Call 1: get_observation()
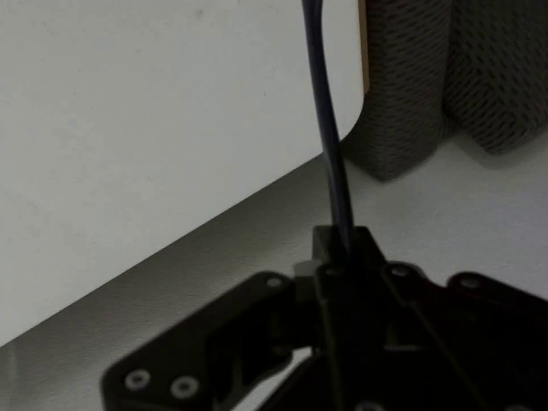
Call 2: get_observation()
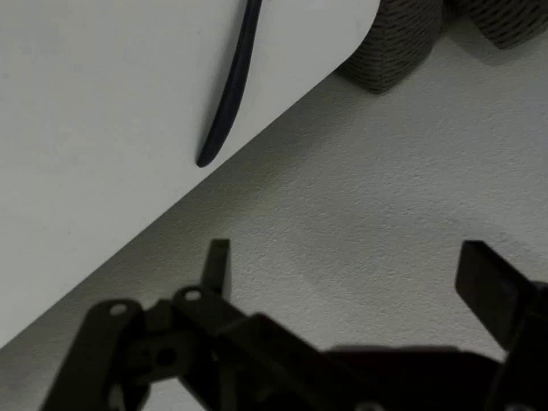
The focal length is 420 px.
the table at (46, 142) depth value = 23.5cm
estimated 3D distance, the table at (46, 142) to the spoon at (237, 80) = 12.2cm
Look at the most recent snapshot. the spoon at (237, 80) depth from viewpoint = 27.8cm
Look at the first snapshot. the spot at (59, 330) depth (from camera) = 65.7cm
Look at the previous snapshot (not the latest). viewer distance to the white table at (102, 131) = 32.4cm
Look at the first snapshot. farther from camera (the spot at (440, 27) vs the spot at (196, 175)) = the spot at (440, 27)
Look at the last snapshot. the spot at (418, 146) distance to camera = 60.0cm
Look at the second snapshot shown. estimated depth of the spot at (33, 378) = 53.6cm
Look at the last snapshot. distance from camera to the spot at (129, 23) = 22.1cm
